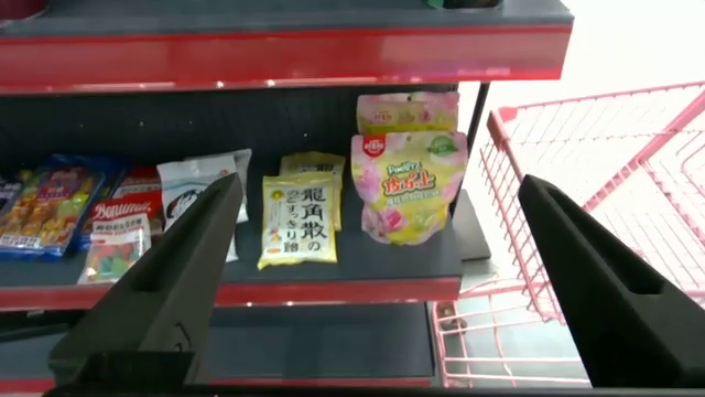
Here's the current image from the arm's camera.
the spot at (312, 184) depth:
672 millimeters
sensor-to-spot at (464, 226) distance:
1226 millimeters
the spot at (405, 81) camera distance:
274 millimeters
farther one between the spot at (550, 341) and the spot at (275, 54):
the spot at (550, 341)
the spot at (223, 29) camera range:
258 millimeters
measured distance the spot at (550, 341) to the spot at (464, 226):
420 millimeters
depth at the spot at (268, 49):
260 millimeters
